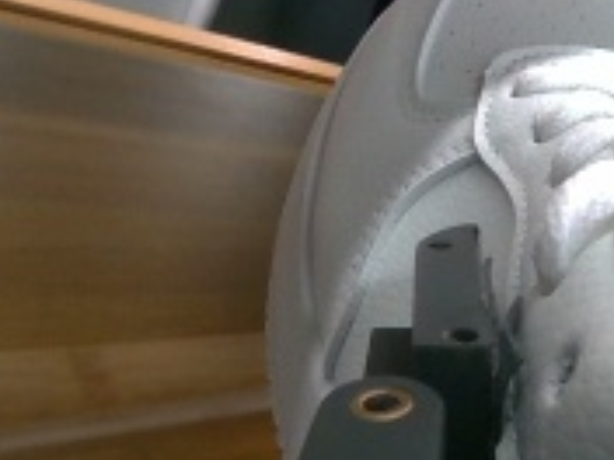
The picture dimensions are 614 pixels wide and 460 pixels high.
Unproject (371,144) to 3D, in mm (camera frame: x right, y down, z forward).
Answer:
(14, -18, 163)

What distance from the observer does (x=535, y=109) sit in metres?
0.139

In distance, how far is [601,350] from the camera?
7.7 centimetres

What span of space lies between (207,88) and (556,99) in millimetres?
228

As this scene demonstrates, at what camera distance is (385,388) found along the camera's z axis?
79 mm

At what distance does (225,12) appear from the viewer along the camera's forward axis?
2112 millimetres

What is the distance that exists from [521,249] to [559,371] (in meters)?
0.033

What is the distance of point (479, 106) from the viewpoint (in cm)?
14.7

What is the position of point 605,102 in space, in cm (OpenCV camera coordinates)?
(5.4, -2.4, 13.3)

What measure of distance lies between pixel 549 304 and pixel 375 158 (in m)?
0.074

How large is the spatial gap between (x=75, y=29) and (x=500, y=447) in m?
0.297

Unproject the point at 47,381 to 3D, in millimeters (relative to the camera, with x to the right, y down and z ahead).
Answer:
(-132, 80, 425)

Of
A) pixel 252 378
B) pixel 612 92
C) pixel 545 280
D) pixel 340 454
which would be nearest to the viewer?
pixel 340 454

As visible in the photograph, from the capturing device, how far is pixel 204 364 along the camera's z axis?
1.574ft

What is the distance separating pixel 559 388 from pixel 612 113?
6.7 cm

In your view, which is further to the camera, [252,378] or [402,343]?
[252,378]

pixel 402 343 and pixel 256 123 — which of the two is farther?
pixel 256 123

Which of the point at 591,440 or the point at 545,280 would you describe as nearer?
the point at 591,440

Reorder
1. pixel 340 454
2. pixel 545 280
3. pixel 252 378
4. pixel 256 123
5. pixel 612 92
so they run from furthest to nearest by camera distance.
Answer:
pixel 252 378 → pixel 256 123 → pixel 612 92 → pixel 545 280 → pixel 340 454

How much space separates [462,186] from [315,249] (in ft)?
0.129

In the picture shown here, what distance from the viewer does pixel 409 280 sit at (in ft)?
0.454

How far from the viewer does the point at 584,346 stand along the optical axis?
7.9 centimetres

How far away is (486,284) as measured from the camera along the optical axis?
0.331ft
